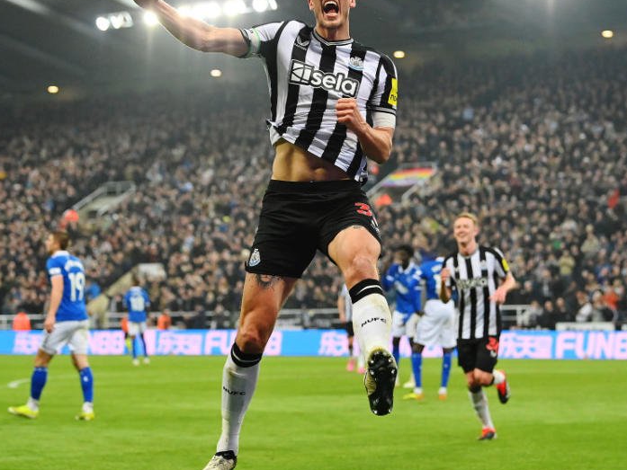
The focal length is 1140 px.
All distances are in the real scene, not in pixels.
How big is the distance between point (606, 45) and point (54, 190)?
21394 millimetres

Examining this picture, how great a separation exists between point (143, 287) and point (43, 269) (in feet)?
16.0

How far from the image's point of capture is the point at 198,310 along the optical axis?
34504mm

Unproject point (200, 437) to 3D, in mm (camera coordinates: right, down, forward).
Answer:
(-1213, 2166, 12182)

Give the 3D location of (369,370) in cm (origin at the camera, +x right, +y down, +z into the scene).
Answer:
(24, 58, 487)

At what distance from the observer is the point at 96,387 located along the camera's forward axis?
1983cm

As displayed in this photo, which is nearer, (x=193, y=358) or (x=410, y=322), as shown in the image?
(x=410, y=322)

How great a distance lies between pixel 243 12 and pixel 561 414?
2464cm

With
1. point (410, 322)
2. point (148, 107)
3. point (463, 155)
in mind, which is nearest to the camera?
point (410, 322)

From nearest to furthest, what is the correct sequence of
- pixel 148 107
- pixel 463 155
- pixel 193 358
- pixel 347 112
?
pixel 347 112, pixel 193 358, pixel 463 155, pixel 148 107

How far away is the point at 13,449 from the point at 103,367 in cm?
1590

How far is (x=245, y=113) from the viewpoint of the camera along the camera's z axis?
44.0 meters

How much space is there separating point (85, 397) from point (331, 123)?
9203 mm

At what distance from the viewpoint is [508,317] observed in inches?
1208

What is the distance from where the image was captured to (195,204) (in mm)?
39885

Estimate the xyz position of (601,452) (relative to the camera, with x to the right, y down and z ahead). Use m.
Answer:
(2.68, 2.03, 10.61)

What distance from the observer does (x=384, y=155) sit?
557cm

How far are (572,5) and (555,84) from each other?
2.62 meters

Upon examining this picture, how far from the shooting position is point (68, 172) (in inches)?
1768

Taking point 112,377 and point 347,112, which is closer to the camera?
point 347,112

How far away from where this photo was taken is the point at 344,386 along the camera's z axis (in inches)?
765

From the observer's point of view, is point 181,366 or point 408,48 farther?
point 408,48

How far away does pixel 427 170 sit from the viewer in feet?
127
